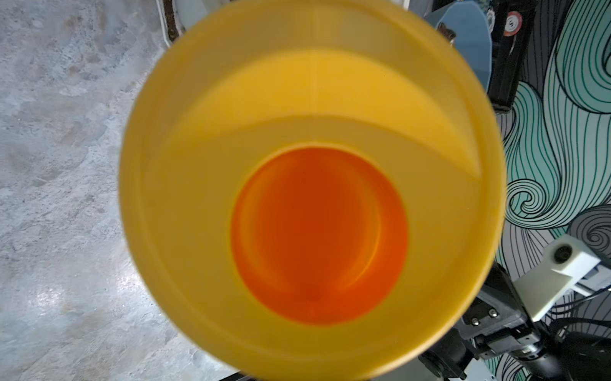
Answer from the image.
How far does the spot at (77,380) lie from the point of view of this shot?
10.5 inches
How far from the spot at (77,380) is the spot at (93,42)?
12.4 inches
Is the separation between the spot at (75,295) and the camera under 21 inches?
yes
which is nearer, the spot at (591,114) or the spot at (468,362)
the spot at (468,362)
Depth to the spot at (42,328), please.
9.6 inches
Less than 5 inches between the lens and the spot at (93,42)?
no
